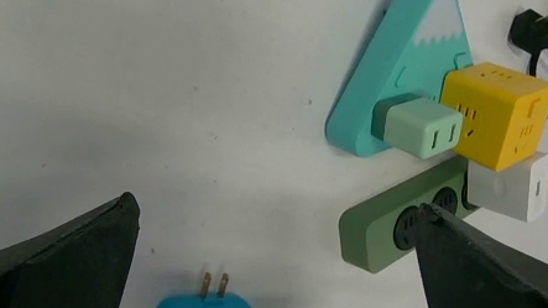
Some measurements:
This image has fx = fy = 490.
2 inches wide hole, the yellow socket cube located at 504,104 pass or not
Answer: No.
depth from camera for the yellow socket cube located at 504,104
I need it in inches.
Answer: 12.9 inches.
